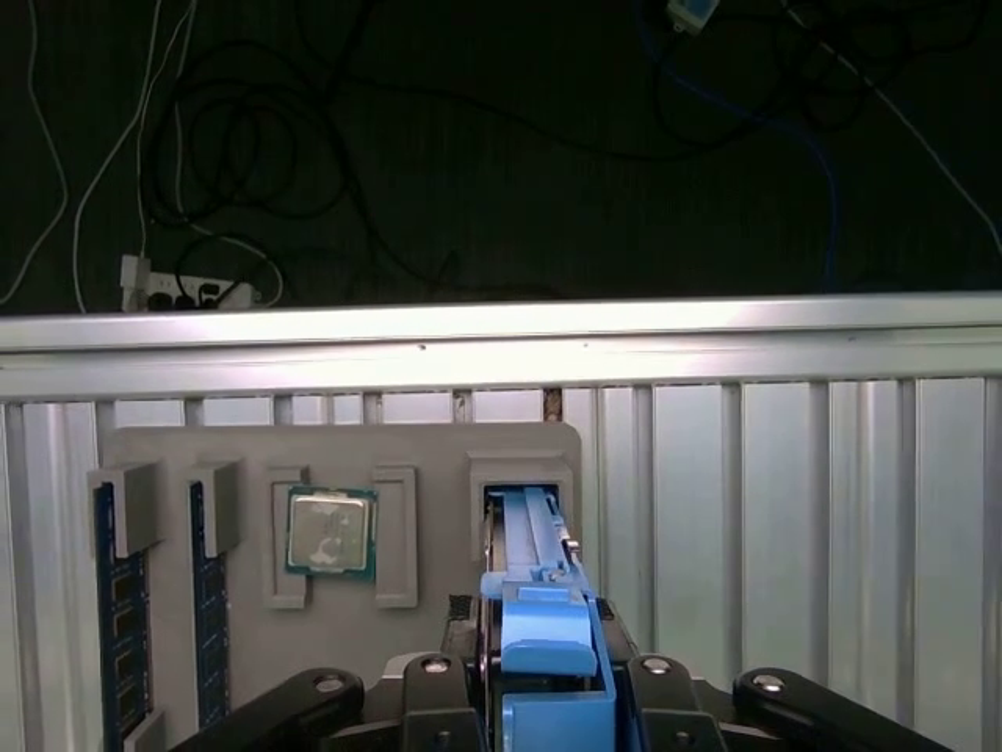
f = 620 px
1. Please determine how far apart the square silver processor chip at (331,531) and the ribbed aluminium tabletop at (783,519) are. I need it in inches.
7.9
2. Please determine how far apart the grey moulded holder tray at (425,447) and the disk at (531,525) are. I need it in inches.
3.3
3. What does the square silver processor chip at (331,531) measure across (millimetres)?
33
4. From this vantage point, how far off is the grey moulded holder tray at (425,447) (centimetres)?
26.7
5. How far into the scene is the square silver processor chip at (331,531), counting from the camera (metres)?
0.255
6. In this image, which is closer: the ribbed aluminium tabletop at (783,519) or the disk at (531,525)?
disk
